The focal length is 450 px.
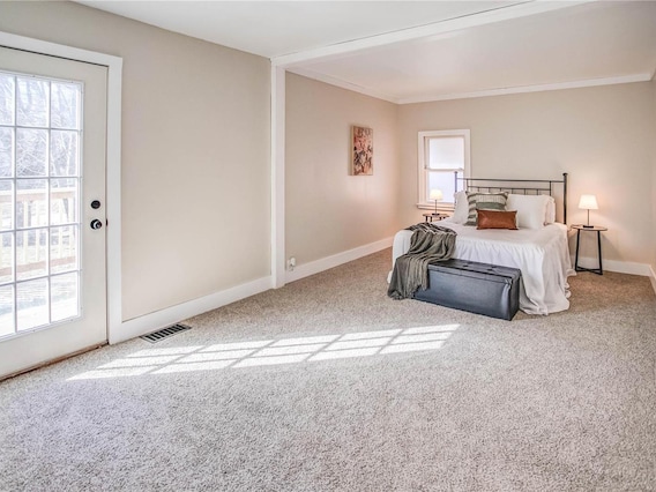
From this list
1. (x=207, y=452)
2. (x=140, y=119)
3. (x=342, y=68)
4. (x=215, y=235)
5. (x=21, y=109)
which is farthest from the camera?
(x=342, y=68)

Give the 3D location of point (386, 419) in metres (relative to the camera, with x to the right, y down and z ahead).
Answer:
(0.31, 0.94, 2.42)

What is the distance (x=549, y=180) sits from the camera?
6.12 metres

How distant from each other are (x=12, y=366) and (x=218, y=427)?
5.20ft

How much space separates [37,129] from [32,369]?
1.58 meters

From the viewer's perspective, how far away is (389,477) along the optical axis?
1.96 m

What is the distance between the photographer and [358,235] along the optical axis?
6600mm

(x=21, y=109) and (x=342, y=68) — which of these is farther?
(x=342, y=68)

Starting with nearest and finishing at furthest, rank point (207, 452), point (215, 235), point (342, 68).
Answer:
point (207, 452)
point (215, 235)
point (342, 68)

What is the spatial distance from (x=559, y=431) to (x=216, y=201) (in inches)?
129

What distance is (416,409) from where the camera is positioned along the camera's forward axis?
2.52 meters

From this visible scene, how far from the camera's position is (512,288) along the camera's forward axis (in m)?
4.00

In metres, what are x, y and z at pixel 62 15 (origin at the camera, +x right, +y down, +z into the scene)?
(-1.77, -1.54, 3.00)

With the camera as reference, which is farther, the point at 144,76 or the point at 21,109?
the point at 144,76

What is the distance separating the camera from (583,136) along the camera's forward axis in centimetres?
582

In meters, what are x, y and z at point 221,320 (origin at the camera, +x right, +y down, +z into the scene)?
(-0.95, 0.66, 3.99)

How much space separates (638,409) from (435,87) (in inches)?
190

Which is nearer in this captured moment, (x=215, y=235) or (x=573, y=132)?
(x=215, y=235)

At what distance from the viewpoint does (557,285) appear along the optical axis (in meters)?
4.45

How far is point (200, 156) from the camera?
4056 mm

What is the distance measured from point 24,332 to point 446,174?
5908mm

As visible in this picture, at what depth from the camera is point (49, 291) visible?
10.1 feet

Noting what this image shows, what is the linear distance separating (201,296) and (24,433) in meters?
2.01
